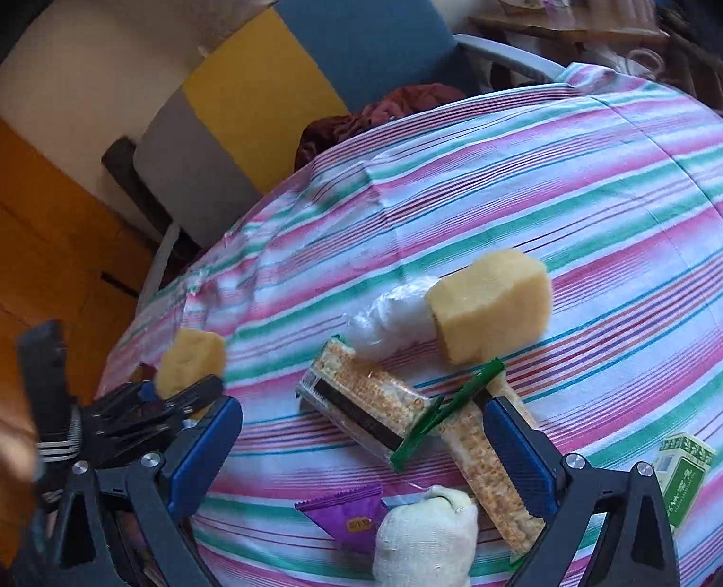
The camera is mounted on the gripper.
(1) Is the spot at pixel <311, 417> at a shallower depth than the spot at pixel <437, 553>? (Y/N)
Solution: N
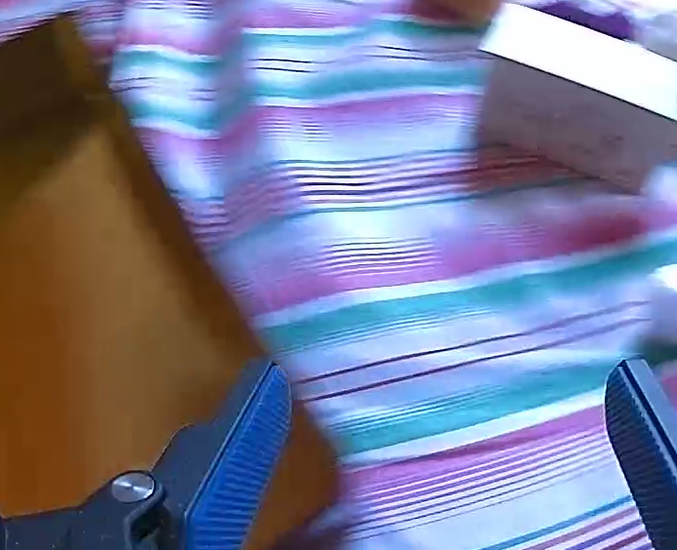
(2) Is the spot at pixel <219, 51> at a shallower depth than the spot at pixel <555, 42>? (Y/N)
Solution: N
